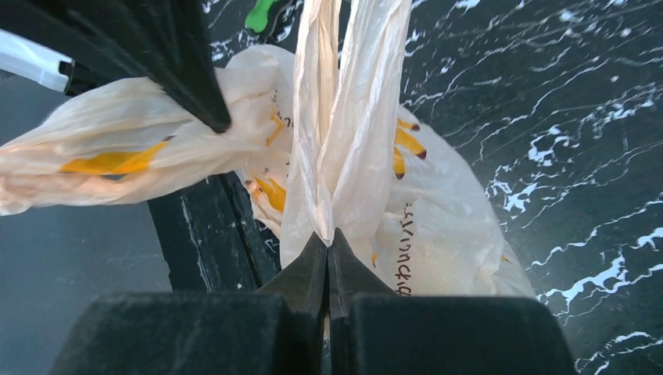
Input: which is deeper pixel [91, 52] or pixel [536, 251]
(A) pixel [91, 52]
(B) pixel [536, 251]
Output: B
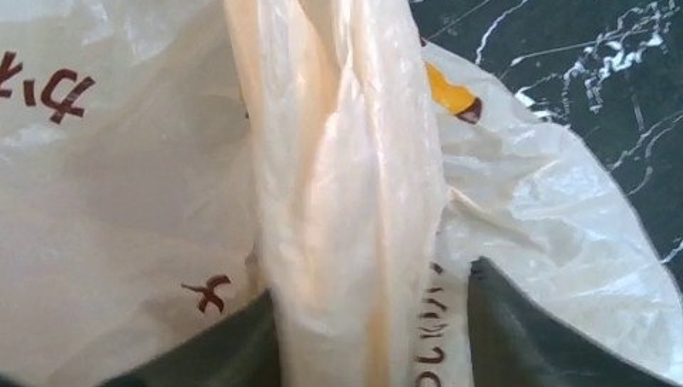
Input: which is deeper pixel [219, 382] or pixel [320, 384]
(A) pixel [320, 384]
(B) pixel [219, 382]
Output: A
